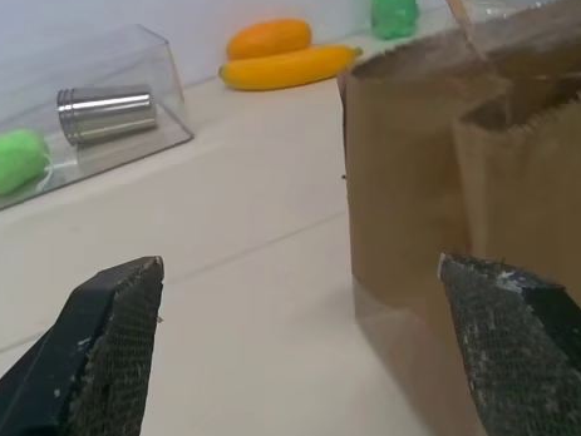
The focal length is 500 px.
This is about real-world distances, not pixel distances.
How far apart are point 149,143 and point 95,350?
1.505ft

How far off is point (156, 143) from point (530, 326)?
0.47 meters

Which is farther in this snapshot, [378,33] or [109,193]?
[378,33]

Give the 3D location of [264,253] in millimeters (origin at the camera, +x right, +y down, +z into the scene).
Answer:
(-17, 23, 312)

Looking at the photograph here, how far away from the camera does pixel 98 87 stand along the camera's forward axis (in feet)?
1.63

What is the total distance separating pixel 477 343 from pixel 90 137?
0.49 meters

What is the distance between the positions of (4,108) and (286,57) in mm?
303

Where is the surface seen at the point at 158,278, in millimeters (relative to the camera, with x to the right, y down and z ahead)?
(-27, 13, 100)

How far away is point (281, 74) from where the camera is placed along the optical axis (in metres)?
0.57

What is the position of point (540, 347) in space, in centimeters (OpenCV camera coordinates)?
(3.5, 1.8, 7.0)

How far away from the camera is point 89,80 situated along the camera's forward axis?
498 mm

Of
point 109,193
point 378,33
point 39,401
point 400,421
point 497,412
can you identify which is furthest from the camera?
point 378,33

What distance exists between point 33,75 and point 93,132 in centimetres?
14.1

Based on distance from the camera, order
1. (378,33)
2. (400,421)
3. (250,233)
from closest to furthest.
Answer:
(400,421) < (250,233) < (378,33)

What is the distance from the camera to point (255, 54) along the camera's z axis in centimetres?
62.2

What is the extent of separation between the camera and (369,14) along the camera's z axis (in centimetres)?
72.4

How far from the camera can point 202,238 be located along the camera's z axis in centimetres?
33.9

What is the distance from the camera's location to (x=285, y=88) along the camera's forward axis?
0.58 m

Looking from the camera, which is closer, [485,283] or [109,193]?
[485,283]

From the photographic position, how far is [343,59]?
0.58 m

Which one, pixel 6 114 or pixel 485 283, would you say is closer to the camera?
pixel 485 283

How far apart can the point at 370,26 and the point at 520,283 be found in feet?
2.36

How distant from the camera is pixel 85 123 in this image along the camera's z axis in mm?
492
